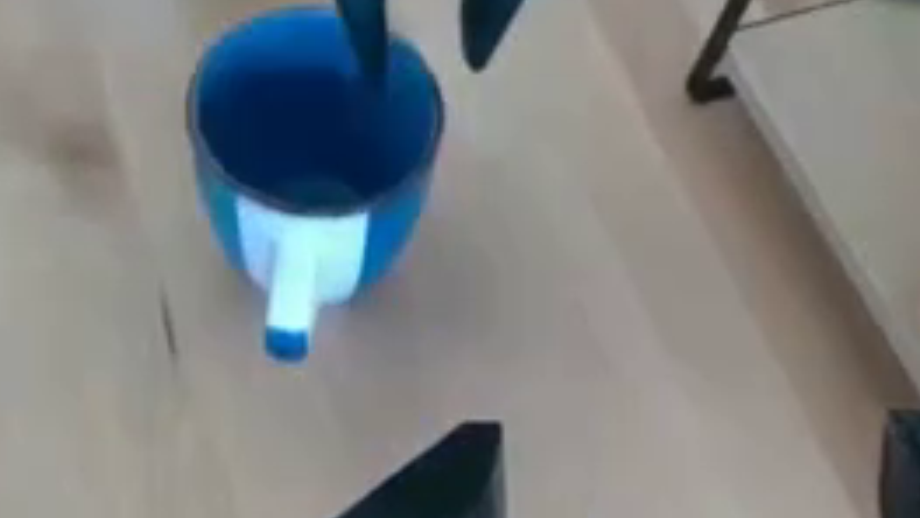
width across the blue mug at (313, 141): 9 centimetres
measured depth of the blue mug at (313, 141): 42 centimetres
